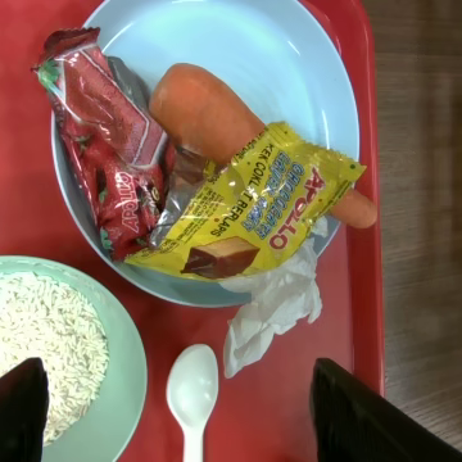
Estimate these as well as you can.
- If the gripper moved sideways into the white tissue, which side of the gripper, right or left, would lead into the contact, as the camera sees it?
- right
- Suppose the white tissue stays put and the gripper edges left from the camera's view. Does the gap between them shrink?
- no
